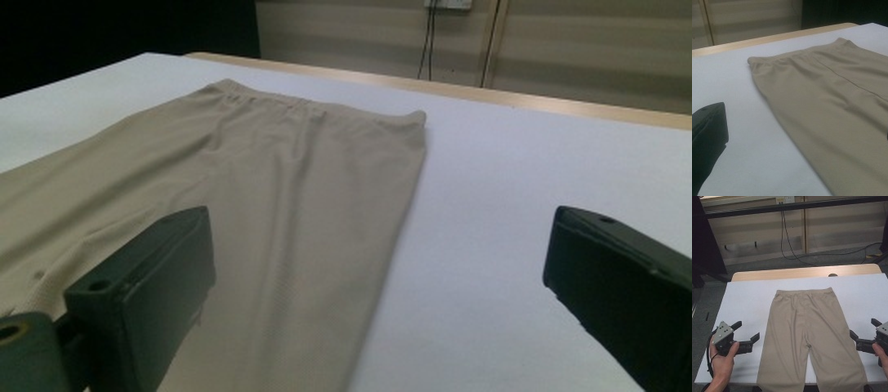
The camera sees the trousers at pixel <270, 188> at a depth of 0.270 metres.
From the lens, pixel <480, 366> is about 0.159 metres away.
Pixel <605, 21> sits 1.196 metres from the camera.
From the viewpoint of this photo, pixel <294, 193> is 0.264 metres away.
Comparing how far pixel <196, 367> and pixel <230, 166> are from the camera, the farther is pixel <230, 166>.
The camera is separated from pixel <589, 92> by 1.324 metres.
